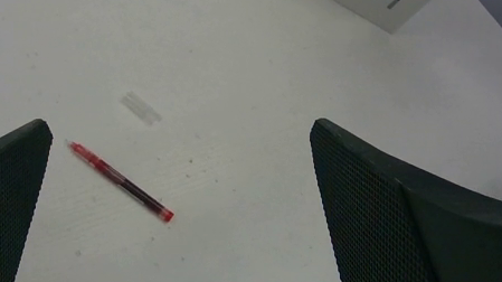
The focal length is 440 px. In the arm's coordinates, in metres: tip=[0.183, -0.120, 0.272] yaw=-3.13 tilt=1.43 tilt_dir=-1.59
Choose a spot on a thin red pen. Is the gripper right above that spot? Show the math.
Thin red pen: at (120, 181)
Spot straight below the gripper: (97, 278)
Error right in the image ≈ 0.010 m
Error up in the image ≈ 0.082 m
Image right, in the arm's axes = (cos(yaw), sin(yaw)) = (cos(-3.13), sin(-3.13)) = (-1.000, -0.012)
Image up, in the arm's axes = (-sin(yaw), cos(yaw)) = (0.012, -1.000)
Move = error right · image right + error up · image up = 0.010 · (-1.000, -0.012) + 0.082 · (0.012, -1.000) = (-0.009, -0.082) m
Goal = tip + move = (0.183, -0.120) + (-0.009, -0.082) = (0.174, -0.202) m
Length of the move = √((-0.009)² + (-0.082)²) = 0.082 m
Lined up (within 0.02 m)? 0.082 ≥ 0.02, so no
